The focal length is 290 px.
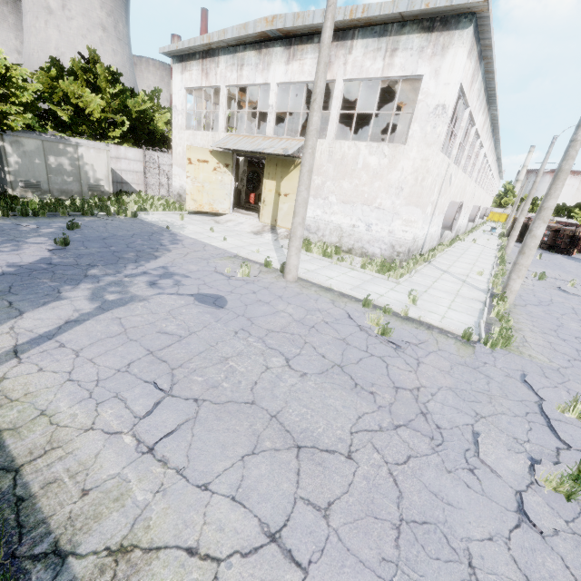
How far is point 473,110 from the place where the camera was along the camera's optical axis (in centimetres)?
1603

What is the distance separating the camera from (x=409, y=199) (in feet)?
43.5

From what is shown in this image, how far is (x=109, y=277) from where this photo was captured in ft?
26.9

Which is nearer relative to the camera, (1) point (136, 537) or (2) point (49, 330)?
(1) point (136, 537)

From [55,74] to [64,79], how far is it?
2485mm

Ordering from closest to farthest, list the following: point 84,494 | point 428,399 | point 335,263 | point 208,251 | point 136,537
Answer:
point 136,537 → point 84,494 → point 428,399 → point 208,251 → point 335,263

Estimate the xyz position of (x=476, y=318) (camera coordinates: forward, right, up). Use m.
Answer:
(9.38, 5.99, -0.89)

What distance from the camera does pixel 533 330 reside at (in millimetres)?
9062

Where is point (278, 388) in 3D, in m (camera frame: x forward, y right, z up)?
(4.92, -0.21, -1.67)

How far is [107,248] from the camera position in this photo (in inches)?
417

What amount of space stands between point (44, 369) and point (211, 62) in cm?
2062

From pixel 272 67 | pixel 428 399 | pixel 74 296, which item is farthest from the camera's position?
pixel 272 67

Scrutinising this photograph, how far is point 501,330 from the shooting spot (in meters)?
7.68

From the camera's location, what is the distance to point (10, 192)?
16.2 metres

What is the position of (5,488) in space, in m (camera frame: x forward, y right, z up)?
(2.95, -2.89, -2.02)

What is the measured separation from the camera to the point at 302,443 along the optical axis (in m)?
3.97

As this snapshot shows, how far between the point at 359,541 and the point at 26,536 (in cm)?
313

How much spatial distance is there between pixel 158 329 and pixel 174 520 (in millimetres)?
3882

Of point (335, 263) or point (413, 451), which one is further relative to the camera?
point (335, 263)

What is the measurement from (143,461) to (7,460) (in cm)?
142

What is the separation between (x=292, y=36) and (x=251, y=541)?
64.8 ft

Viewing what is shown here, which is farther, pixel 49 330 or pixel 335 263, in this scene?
pixel 335 263

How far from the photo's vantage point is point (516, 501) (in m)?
3.63
